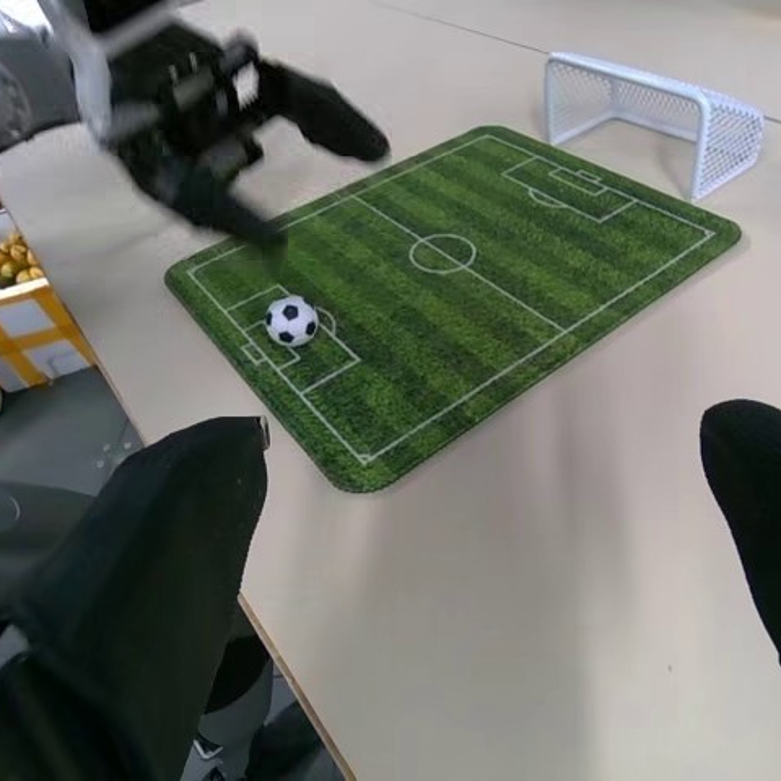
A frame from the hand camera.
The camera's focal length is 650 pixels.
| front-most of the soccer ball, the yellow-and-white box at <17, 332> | soccer ball |
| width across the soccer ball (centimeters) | 2 |
